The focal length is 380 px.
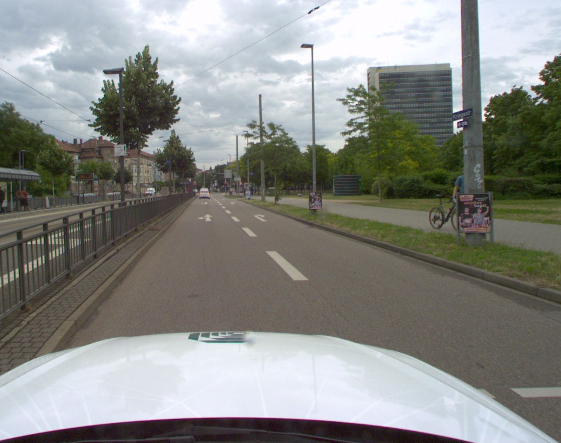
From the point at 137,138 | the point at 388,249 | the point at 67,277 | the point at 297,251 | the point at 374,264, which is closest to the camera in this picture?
the point at 67,277

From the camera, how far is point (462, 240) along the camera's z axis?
990 cm

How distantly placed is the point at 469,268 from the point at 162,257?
229 inches

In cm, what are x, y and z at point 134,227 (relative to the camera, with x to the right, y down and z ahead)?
(-430, 18, 1046)

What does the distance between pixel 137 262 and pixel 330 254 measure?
4286mm

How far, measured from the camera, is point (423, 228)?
41.6ft

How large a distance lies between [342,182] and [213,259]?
4253cm

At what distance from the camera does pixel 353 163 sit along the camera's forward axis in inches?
2796

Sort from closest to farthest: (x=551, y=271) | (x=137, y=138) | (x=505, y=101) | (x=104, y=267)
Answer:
(x=104, y=267) < (x=551, y=271) < (x=137, y=138) < (x=505, y=101)

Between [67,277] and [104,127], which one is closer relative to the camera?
[67,277]

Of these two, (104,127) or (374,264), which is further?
(104,127)

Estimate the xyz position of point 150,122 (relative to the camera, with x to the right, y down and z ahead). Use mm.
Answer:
(-4762, -3547, 12884)

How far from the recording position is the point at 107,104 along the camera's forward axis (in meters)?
11.8

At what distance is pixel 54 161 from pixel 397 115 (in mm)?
27666

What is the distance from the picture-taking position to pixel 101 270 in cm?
595

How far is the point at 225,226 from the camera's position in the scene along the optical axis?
15.0 metres

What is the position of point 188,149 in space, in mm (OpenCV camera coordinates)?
(-8494, -6480, 33012)

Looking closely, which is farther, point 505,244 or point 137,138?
point 137,138

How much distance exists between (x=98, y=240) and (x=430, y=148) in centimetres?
2615

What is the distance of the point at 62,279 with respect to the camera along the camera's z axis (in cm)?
515

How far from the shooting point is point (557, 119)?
41336 millimetres

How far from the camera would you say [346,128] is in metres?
28.6

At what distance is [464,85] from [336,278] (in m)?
5.93
